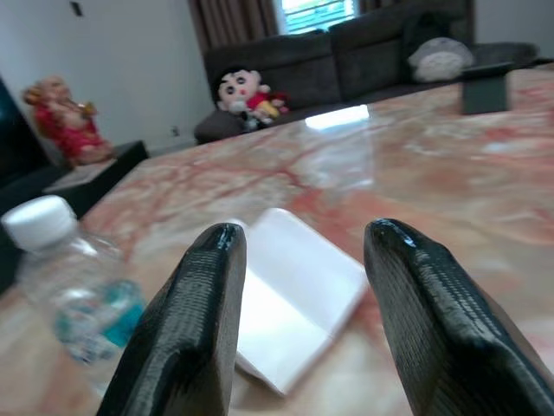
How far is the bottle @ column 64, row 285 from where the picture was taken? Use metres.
0.197 m
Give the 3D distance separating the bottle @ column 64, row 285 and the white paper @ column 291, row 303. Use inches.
5.2 in
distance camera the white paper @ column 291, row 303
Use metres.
0.228 m
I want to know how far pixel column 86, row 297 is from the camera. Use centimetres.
20.4 cm
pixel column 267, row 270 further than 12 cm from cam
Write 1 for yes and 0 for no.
1
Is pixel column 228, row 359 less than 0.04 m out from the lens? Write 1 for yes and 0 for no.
0
